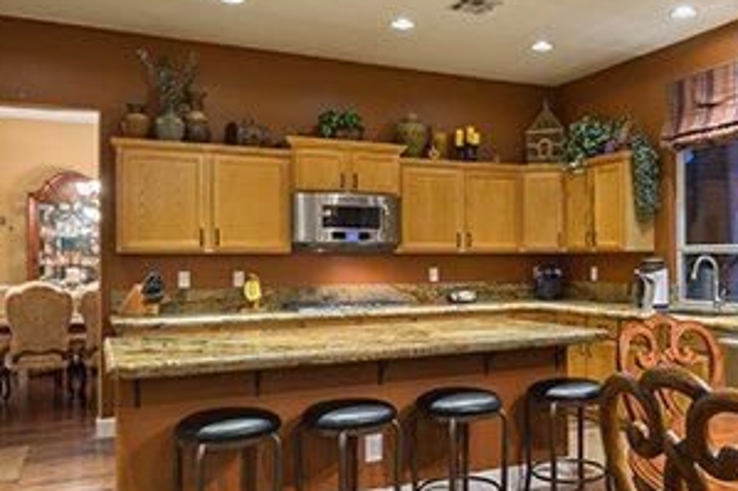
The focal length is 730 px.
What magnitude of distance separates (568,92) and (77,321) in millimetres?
5224

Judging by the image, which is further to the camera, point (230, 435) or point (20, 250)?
point (20, 250)

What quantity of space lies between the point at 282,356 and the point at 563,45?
3852 mm

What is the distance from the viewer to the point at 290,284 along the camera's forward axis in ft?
20.5

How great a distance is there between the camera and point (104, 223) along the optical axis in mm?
5804

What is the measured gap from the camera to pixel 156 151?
5676 mm

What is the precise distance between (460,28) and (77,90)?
282cm

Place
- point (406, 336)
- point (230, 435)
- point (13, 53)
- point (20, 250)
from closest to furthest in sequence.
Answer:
point (230, 435)
point (406, 336)
point (13, 53)
point (20, 250)

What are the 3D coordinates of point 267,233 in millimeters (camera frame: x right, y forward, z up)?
(-737, 5939, 94)

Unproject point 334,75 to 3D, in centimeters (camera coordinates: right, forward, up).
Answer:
(-25, 643, 146)

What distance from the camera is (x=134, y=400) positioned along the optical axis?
3.37 meters

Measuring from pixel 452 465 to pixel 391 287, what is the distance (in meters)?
3.13

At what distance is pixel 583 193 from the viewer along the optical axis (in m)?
6.21

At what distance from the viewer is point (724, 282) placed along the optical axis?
5153 millimetres

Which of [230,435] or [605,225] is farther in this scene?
[605,225]

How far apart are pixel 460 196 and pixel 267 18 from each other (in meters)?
2.21

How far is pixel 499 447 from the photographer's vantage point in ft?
13.1

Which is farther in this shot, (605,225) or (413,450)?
(605,225)

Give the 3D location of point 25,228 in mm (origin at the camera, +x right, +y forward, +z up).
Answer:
(-3825, 9285, 190)

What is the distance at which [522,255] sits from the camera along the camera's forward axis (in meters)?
6.99

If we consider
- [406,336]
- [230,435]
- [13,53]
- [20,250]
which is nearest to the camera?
[230,435]

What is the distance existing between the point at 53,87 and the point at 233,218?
1.52m

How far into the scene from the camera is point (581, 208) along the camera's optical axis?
6.23m
